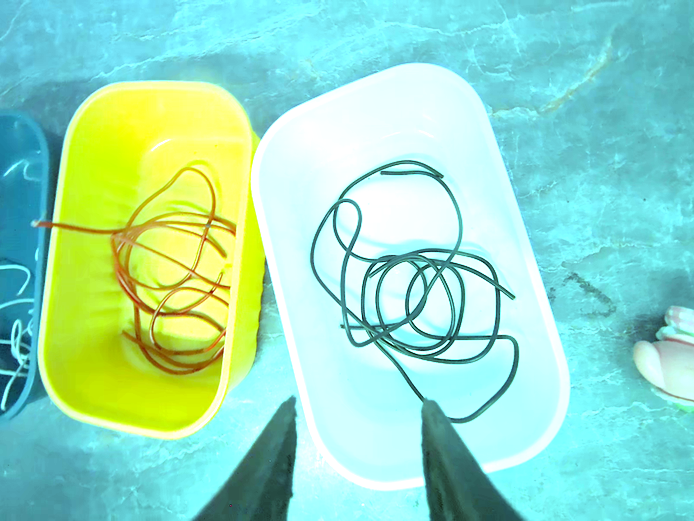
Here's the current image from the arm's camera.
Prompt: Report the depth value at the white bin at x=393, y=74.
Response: ~18.9 centimeters

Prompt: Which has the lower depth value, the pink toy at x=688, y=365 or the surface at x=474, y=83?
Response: the pink toy at x=688, y=365

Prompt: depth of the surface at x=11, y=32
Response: ~34.6 centimeters

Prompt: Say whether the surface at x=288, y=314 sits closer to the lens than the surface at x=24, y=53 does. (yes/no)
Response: yes

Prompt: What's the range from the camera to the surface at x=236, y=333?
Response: ~21.3 centimeters

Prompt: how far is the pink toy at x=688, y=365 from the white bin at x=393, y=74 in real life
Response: ~26.2 centimeters

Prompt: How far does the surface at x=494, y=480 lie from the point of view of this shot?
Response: ~23.3 centimeters

